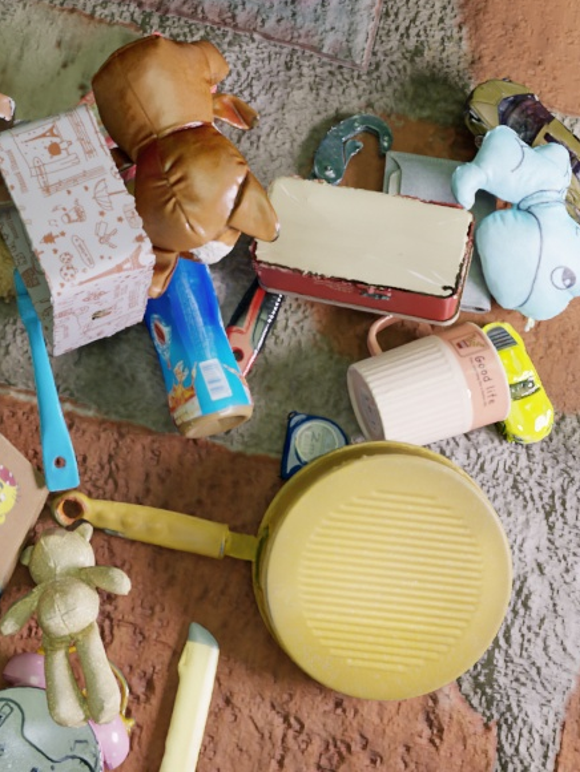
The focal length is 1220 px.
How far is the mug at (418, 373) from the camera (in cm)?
98.6
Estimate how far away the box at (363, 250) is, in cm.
97.4
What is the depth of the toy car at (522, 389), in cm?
101.4
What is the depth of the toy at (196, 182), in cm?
95.8
